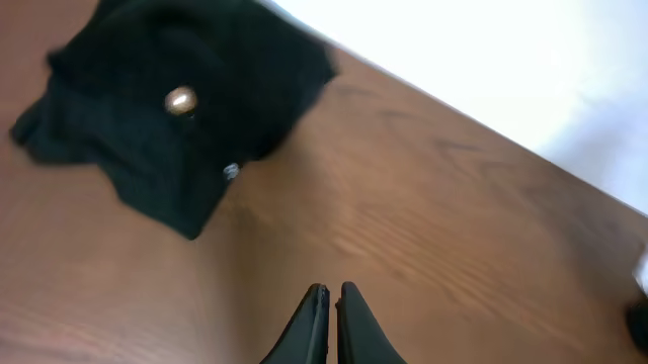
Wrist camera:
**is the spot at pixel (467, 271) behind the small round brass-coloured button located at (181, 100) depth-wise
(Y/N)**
Y

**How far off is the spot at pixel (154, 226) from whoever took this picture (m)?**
Around 0.368 meters.

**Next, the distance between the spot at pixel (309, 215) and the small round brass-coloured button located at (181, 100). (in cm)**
roughly 21.4 centimeters

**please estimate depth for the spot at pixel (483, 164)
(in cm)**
Depth: 60.6 centimeters.

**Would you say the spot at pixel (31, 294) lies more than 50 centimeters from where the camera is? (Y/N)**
N

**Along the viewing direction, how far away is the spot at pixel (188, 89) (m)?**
The spot at pixel (188, 89) sits about 0.405 meters away.

